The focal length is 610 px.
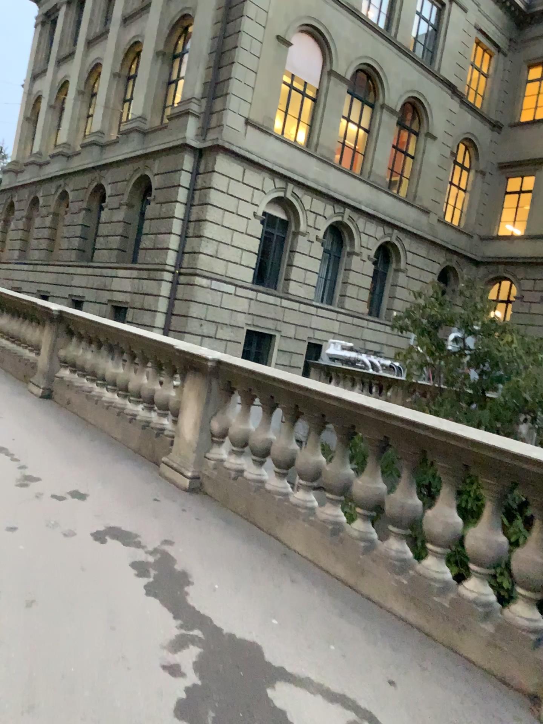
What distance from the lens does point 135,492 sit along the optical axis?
4.41 metres

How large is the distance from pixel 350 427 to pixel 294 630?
1.26 m

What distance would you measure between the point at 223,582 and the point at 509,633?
1.42 m

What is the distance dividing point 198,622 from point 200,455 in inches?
76.6

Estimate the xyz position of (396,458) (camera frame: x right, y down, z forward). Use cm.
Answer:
(71, 59, 344)

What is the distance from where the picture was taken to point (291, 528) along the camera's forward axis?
3820mm

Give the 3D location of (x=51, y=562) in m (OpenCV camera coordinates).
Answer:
(-1.13, 1.07, 3.12)

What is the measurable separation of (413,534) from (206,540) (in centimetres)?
126

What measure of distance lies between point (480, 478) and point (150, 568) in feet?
5.83

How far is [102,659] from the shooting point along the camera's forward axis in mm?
2393

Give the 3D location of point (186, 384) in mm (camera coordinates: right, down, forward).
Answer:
(-662, 241, 4797)

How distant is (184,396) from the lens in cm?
482

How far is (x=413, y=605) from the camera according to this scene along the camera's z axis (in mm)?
3109

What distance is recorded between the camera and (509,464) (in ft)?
9.15

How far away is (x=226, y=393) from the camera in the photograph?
4.58 metres

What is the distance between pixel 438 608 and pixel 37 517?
233 centimetres

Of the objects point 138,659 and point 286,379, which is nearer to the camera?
point 138,659

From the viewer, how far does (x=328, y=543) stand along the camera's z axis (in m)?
3.61

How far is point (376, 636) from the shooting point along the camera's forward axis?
9.66ft
